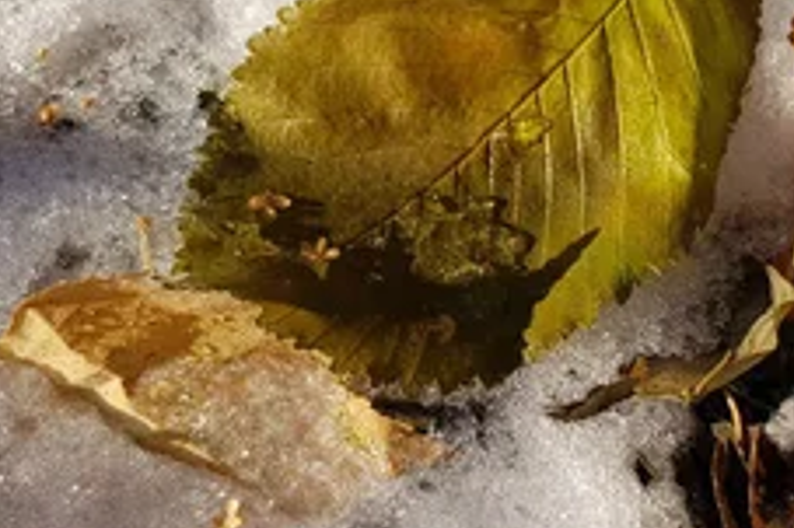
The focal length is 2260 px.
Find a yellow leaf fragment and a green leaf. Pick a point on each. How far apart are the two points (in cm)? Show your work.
Yellow leaf fragment: pixel (211, 389), depth ≈ 25.4 cm
Green leaf: pixel (473, 138), depth ≈ 24.8 cm
Difference in the image plane ≈ 4.1 cm
Depth difference = 25.4 - 24.8 = 0.6 cm
Straight-line distance = sqrt(difference in the image plane^2 + depth difference^2) = sqrt(4.1^2 + 0.6^2) = 4.1 cm
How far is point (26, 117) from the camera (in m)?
0.267
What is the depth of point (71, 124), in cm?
26.7
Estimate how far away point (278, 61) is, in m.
0.248
